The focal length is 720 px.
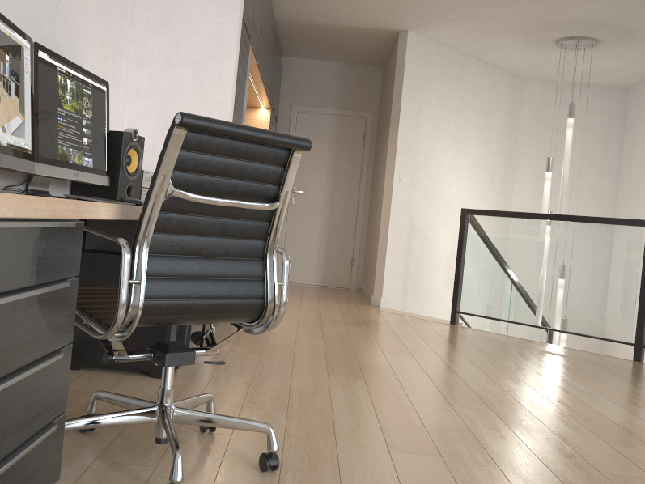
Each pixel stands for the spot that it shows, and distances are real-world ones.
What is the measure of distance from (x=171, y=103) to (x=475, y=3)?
3161 millimetres

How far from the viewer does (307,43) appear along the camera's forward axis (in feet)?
25.6

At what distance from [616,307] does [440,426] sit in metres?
2.95

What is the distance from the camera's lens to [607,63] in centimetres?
754

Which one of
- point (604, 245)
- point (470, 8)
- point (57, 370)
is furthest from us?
point (470, 8)

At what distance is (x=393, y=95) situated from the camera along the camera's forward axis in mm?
7041

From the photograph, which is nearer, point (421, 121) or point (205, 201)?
point (205, 201)

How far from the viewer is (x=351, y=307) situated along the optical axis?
6772 mm

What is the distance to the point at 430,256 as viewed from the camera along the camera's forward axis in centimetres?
753

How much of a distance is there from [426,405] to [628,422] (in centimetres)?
92

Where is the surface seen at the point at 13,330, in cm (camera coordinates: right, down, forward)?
(-55, 16, 127)

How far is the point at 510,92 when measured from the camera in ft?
27.5

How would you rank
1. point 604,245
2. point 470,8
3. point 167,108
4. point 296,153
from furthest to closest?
point 470,8 > point 604,245 > point 167,108 > point 296,153

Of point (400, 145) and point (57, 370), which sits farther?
point (400, 145)

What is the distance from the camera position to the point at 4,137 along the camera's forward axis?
6.98ft

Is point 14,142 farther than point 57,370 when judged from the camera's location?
Yes

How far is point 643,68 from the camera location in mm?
7609

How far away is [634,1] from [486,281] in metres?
2.47

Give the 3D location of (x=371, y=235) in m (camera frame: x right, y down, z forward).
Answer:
(0.54, -0.08, 8.03)

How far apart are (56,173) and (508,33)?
5260 mm

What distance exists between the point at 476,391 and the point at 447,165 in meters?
4.35

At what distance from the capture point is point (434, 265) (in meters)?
7.60

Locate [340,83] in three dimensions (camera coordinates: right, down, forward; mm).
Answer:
(211, -1889, 8541)
